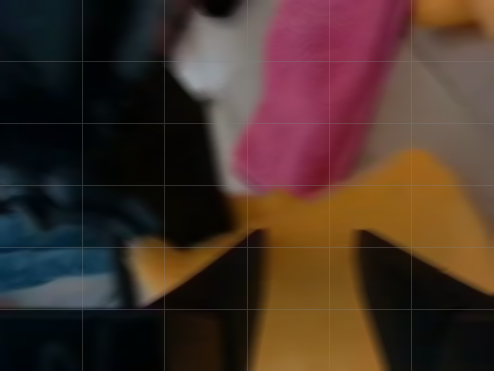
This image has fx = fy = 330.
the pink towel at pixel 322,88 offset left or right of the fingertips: Right 0.8 centimeters
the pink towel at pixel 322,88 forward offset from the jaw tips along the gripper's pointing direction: 9.1 centimeters
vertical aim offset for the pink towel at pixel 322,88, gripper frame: Up 4.5 centimeters
